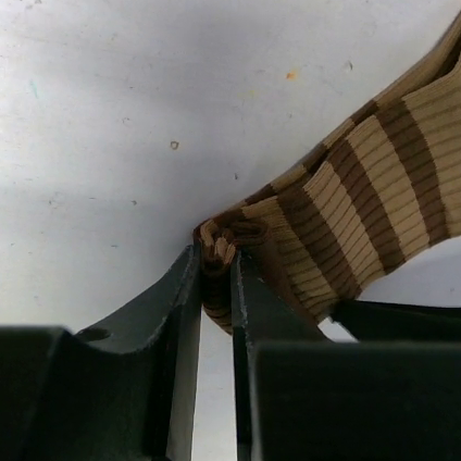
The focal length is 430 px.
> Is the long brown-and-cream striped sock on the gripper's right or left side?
right
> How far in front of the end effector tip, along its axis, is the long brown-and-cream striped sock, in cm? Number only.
3.7
